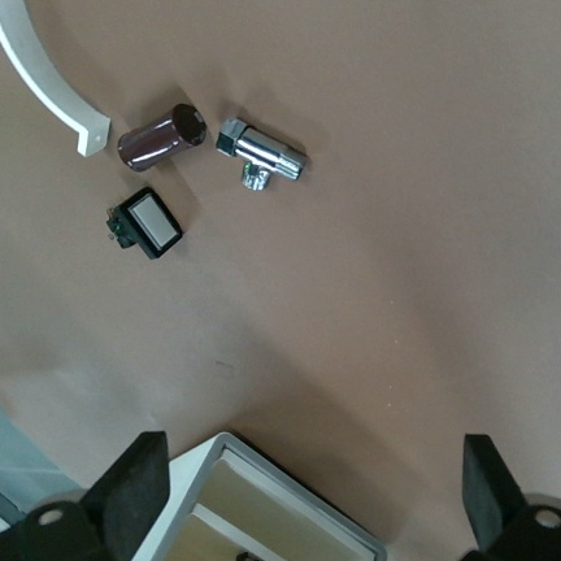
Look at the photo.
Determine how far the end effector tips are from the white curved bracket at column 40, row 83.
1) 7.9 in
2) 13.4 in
2
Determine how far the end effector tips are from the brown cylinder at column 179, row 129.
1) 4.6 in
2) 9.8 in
2
